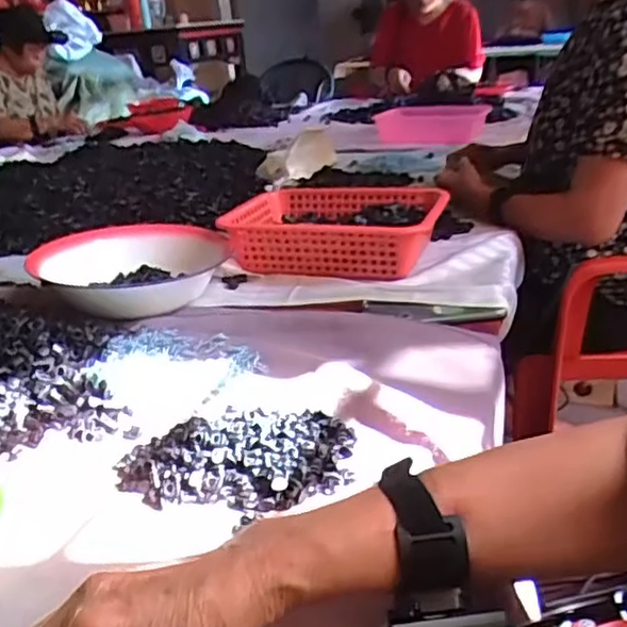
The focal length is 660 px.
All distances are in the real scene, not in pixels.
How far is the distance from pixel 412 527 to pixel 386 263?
1.977ft

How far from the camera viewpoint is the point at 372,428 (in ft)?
1.855

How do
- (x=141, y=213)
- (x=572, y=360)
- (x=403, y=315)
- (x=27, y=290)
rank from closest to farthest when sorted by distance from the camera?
(x=403, y=315) < (x=27, y=290) < (x=572, y=360) < (x=141, y=213)

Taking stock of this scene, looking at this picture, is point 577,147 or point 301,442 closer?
point 301,442

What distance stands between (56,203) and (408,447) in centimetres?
100.3

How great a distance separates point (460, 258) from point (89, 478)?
2.091ft

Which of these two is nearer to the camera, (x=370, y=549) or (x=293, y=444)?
(x=370, y=549)

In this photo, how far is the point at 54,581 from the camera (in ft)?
1.434

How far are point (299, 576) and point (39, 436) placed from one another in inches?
14.49

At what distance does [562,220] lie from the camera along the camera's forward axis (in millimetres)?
1116

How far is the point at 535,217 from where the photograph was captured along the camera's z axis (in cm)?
113.0

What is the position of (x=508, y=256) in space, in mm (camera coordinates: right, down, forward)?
(298, -88, 1011)

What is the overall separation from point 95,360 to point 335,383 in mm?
261

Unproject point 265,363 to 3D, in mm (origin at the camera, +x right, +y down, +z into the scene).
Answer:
(-51, 53, 698)

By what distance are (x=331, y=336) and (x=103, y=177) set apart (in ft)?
2.473

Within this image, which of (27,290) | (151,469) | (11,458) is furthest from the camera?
(27,290)

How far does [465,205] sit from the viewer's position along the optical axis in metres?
1.224

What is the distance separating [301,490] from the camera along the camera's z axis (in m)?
0.487

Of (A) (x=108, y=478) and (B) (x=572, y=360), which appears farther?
(B) (x=572, y=360)

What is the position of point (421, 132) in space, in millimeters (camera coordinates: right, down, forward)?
(394, -662, 2423)

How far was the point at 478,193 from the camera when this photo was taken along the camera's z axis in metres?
1.243

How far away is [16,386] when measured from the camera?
2.141 feet

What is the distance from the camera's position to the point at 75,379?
64.9 cm
